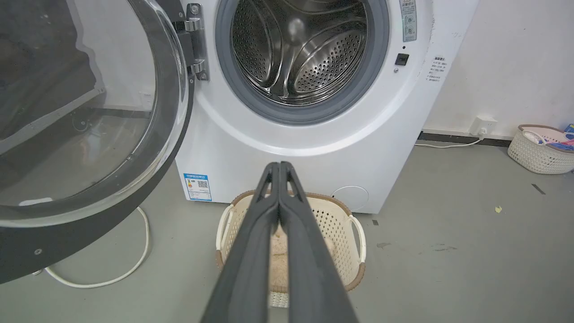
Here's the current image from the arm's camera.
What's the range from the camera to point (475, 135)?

around 1.090 m

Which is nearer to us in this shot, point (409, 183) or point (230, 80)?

point (230, 80)

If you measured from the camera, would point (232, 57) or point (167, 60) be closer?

point (167, 60)

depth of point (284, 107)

around 0.533 m

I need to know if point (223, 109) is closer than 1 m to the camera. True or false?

true

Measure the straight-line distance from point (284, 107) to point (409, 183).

around 0.645 m

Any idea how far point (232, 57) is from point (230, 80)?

around 0.048 m

